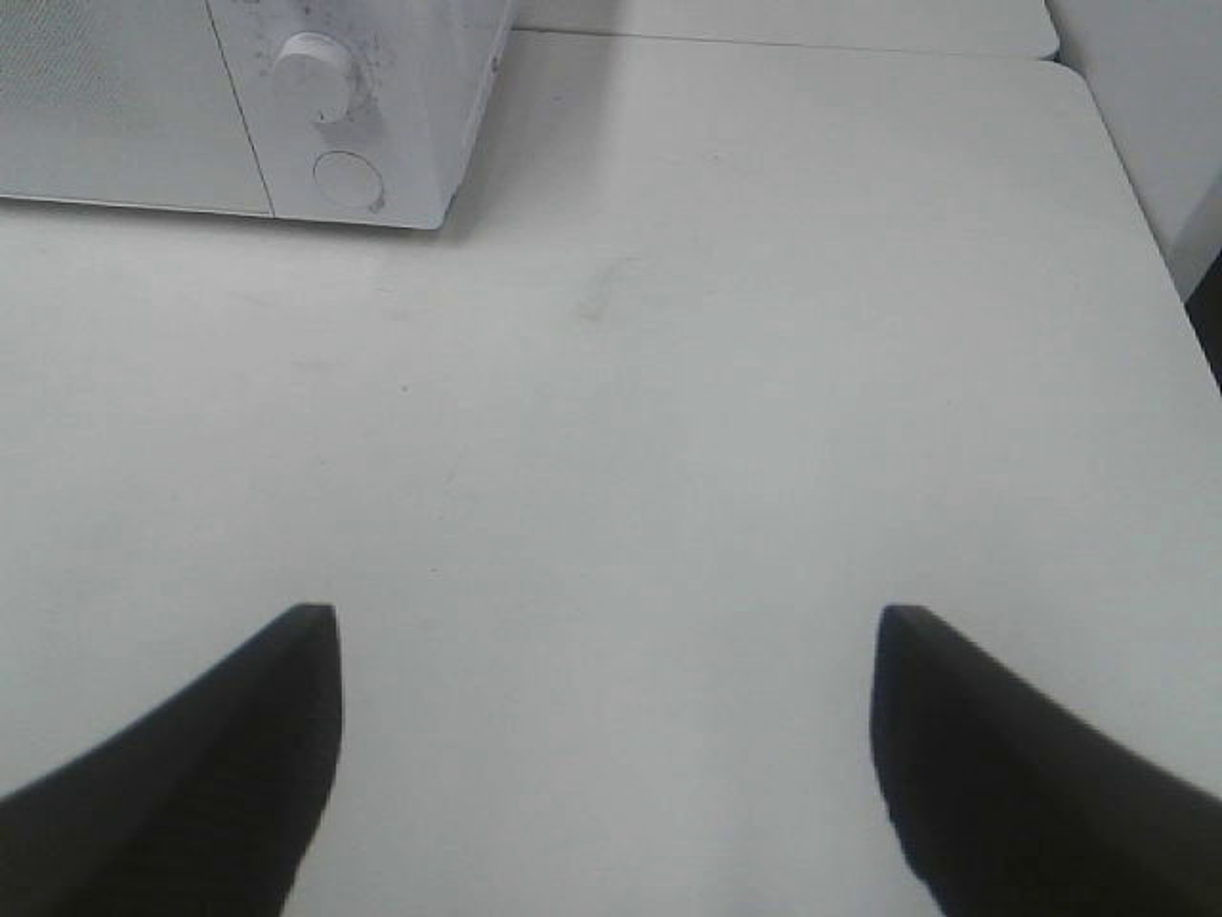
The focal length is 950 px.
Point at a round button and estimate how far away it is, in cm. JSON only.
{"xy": [350, 182], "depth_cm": 50.0}
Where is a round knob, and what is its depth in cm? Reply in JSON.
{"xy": [316, 71], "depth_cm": 43.3}
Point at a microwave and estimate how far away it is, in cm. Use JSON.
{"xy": [294, 109], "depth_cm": 44.9}
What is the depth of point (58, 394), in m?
0.46
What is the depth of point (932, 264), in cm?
53.7
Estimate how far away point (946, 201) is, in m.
0.57
